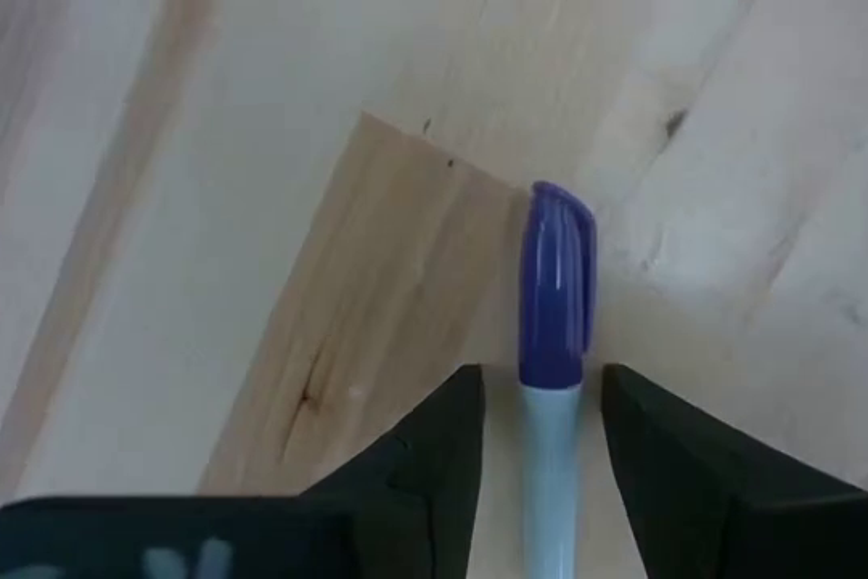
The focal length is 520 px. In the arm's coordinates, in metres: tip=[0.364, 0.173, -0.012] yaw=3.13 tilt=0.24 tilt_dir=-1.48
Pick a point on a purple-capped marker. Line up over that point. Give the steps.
Purple-capped marker: at (556, 275)
Spot straight below the gripper: (542, 380)
Gap right in the picture ≈ 0.001 m
Gap up in the picture ≈ 0.023 m
Picture right, in the arm's axes = (cos(yaw), sin(yaw)) = (cos(3.13), sin(3.13)) = (-1.000, 0.012)
Picture up, in the arm's axes = (-sin(yaw), cos(yaw)) = (-0.012, -1.000)
Move = gap right · picture right + gap up · picture up = 0.001 · (-1.000, 0.012) + 0.023 · (-0.012, -1.000) = (-0.001, -0.023) m
Goal = tip + move = (0.364, 0.173) + (-0.001, -0.023) = (0.363, 0.150) m
Length of the move = √((-0.001)² + (-0.023)²) = 0.023 m
Already lined up (within 0.02 m)? 0.023 ≥ 0.02, so no
